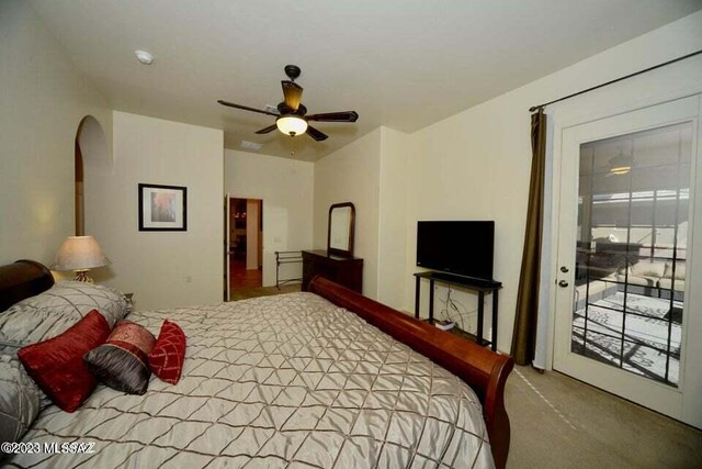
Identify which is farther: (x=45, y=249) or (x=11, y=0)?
(x=45, y=249)

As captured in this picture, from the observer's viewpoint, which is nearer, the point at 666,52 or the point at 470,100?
the point at 666,52

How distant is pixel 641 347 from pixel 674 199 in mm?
1191

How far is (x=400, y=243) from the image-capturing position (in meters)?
4.21

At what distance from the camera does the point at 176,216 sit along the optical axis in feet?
13.1

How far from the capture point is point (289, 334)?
1.75 meters

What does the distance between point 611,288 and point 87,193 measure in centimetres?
604

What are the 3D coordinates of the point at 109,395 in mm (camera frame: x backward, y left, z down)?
(-1119, 1050, 700)

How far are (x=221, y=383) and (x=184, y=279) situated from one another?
3475mm

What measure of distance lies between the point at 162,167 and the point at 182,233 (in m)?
1.02

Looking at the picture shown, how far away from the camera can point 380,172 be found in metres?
4.00

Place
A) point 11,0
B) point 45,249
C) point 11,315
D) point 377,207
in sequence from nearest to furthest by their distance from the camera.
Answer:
point 11,315
point 11,0
point 45,249
point 377,207

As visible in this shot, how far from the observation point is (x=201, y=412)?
1047 mm

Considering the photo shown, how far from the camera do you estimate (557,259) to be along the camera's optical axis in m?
2.54

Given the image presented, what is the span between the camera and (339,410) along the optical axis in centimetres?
107

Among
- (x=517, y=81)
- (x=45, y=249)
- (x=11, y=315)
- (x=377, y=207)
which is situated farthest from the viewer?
(x=377, y=207)

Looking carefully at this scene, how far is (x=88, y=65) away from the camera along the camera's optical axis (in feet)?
8.30

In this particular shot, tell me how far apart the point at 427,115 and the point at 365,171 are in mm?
1260

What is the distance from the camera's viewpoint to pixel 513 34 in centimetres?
205

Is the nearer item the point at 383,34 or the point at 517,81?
the point at 383,34

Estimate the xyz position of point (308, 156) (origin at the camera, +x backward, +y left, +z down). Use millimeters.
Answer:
(-5668, 928, -1712)

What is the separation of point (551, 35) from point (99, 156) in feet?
17.0

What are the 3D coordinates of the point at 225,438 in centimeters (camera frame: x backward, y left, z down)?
(-93, 45, 73)
